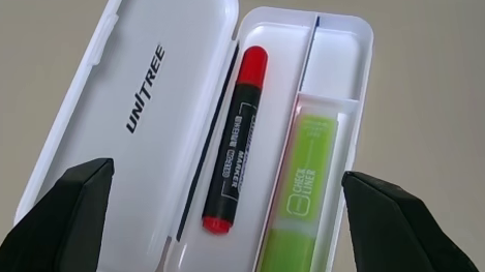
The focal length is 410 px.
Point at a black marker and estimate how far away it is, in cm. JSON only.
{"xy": [220, 204], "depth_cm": 23.2}
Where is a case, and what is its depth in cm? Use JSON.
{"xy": [147, 97], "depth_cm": 22.6}
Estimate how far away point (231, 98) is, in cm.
26.5
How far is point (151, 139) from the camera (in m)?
0.230
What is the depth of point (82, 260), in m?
0.091
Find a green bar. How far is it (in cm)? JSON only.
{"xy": [290, 240], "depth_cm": 22.2}
